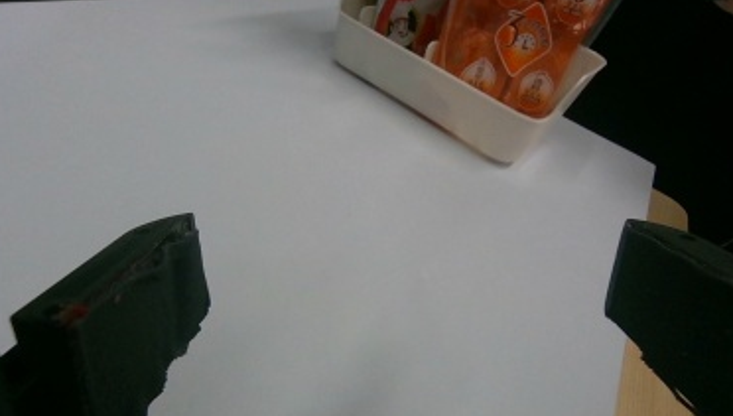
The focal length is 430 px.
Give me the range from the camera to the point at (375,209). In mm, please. Around 281 mm.
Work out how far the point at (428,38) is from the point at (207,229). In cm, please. Around 28.8 cm.
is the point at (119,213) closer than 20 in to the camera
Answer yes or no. Yes.
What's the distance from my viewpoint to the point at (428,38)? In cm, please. Around 40.7 cm.
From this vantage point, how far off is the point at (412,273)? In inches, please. Around 9.8 in.
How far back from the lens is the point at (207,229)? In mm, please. Around 226 mm.
